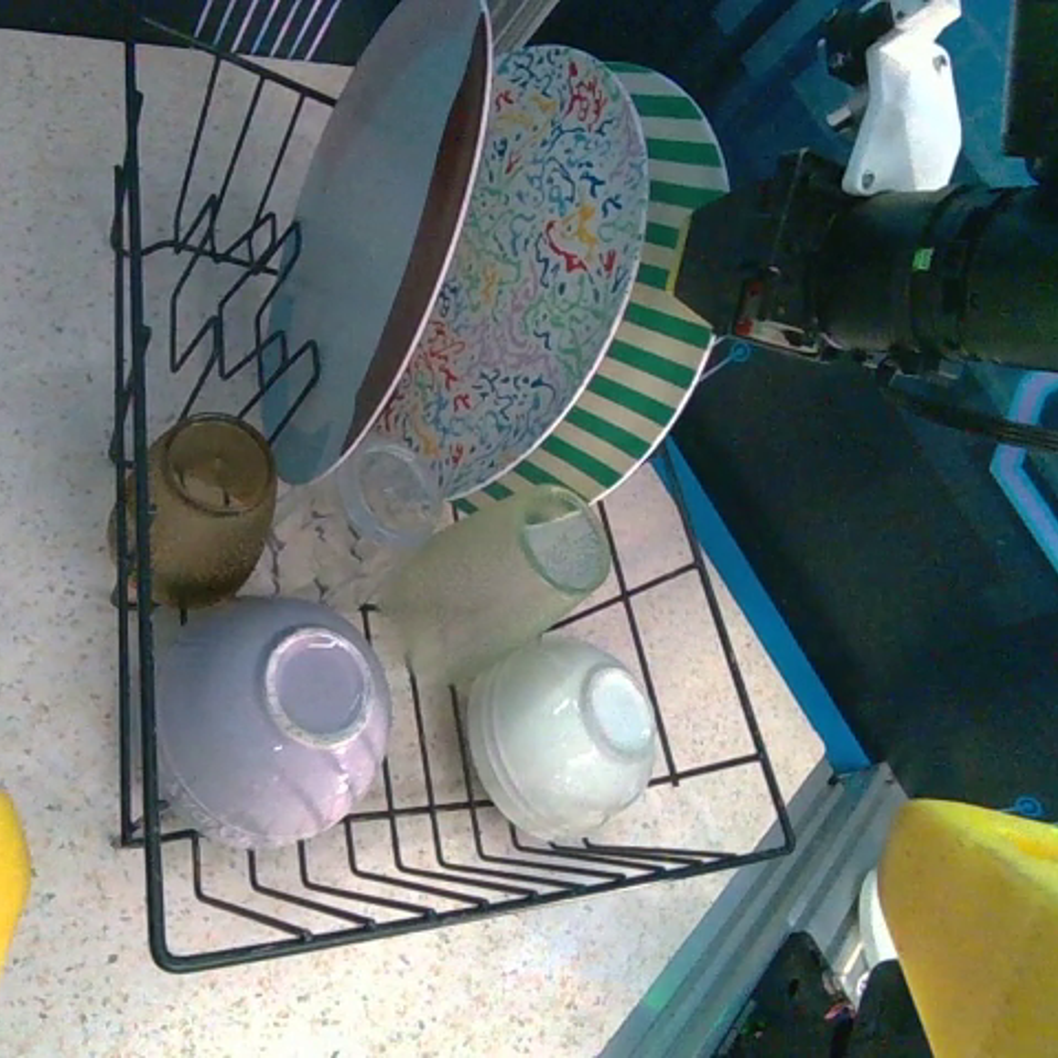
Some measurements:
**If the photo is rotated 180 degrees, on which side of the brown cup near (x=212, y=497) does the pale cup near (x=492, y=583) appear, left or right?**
Left.

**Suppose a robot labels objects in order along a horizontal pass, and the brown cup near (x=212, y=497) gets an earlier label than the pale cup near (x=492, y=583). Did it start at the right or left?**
Left.

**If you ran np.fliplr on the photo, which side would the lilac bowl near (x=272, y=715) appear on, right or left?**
Right.

